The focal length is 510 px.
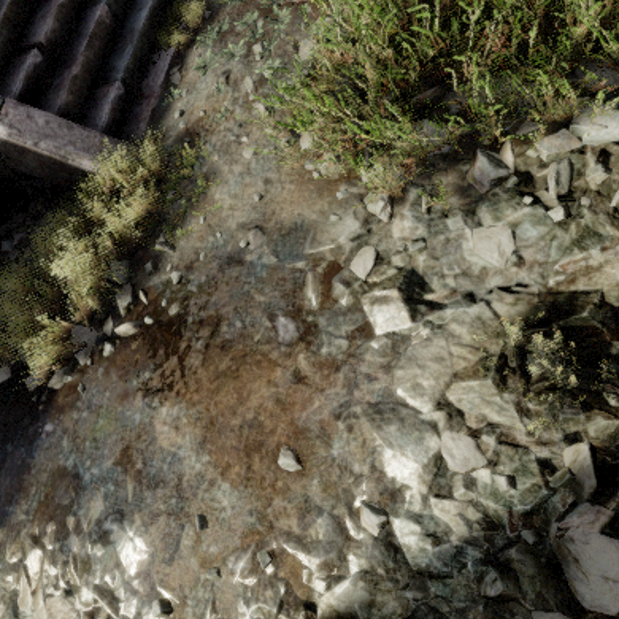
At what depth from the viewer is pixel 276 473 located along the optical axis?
2336 millimetres

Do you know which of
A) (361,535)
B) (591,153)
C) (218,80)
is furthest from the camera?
(218,80)

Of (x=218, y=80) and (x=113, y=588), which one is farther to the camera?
(x=218, y=80)

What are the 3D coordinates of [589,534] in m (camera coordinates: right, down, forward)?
(0.90, 0.73, 1.81)

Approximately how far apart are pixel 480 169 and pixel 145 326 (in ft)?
6.59

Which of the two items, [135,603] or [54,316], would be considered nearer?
[135,603]

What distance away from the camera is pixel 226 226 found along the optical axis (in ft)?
9.98

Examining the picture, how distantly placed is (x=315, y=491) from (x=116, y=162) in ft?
7.84

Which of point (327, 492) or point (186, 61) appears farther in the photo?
point (186, 61)

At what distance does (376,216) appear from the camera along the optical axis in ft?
8.67

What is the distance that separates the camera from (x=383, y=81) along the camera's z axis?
2.71 meters

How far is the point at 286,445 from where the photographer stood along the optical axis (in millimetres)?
2370

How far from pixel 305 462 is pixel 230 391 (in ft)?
1.81

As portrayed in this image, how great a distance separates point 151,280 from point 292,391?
1281 mm

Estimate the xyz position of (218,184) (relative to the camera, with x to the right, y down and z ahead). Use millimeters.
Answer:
(-599, -801, 3208)

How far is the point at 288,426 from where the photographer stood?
2401mm

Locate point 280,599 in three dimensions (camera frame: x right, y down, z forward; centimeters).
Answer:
(-13, 120, 213)

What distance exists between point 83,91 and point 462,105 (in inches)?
111

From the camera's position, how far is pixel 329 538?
2.15 meters

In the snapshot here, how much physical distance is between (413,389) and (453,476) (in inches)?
14.7

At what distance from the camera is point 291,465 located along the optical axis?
7.54 ft

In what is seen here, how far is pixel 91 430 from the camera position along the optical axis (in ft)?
9.40

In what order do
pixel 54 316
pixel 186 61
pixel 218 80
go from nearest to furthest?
1. pixel 54 316
2. pixel 218 80
3. pixel 186 61
